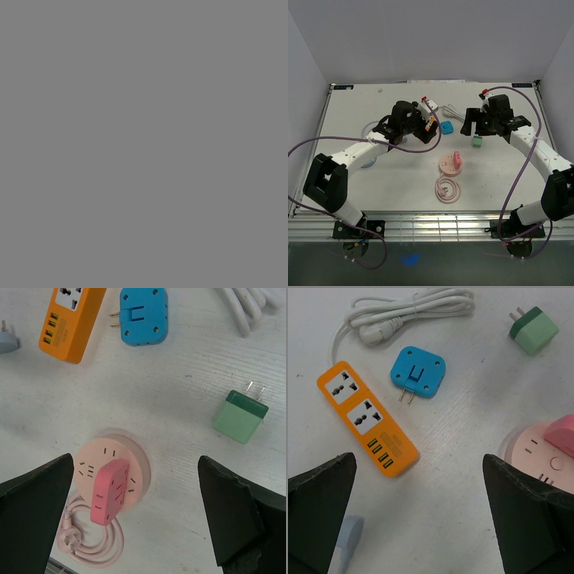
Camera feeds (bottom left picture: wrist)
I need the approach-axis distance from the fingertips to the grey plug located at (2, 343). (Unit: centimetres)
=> 22.3 centimetres
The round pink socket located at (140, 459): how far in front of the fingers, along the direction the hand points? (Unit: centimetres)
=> 7.7 centimetres
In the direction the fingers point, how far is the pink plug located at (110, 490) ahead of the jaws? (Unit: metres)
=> 0.024 metres
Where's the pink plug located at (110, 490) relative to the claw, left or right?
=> left
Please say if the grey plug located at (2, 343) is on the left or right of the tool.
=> left
